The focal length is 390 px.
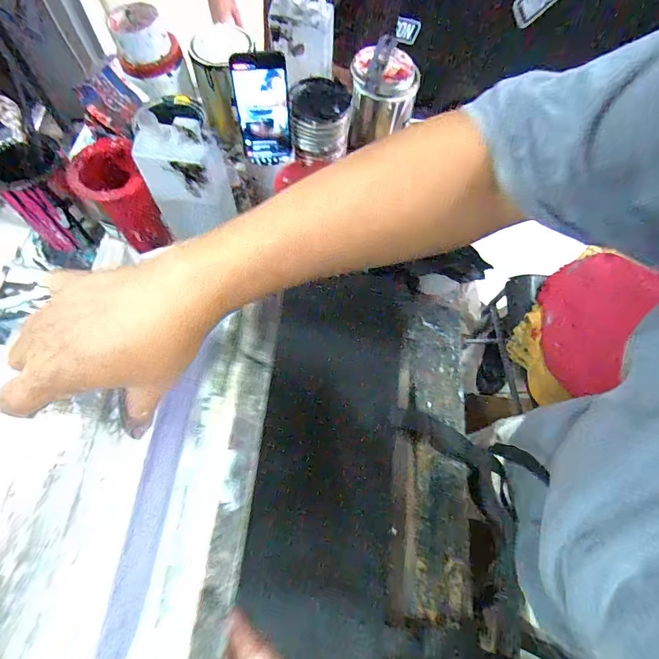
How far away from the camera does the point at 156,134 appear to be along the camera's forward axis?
1.551ft

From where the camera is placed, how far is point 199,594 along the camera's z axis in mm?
231

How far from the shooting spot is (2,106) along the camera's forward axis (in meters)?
0.544

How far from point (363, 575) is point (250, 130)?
647mm

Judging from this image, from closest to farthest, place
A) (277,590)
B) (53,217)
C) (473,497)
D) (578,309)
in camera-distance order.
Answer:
(277,590), (473,497), (53,217), (578,309)

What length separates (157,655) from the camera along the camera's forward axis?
0.219 meters

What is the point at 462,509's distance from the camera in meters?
0.531

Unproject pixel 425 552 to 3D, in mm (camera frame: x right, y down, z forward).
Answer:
(124, 287, 503)

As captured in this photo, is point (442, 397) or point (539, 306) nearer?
point (442, 397)

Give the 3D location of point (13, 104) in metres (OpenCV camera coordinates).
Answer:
(-0.442, -0.315, 0.548)

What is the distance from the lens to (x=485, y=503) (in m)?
0.535

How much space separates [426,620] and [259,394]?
0.379 m

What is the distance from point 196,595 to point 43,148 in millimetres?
653

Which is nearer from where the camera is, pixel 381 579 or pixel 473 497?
pixel 381 579

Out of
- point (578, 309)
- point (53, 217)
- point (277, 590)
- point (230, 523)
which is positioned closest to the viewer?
point (230, 523)

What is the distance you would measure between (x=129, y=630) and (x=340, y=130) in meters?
0.669

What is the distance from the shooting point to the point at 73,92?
1.850 ft

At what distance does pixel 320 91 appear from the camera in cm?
62.7

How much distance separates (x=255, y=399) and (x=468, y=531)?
39.6 centimetres

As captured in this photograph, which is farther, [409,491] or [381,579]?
[409,491]

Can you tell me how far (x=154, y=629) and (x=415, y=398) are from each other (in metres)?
0.425

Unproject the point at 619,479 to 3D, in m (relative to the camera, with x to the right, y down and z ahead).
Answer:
(0.206, 0.106, 0.277)

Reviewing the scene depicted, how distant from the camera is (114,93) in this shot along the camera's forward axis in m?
0.593
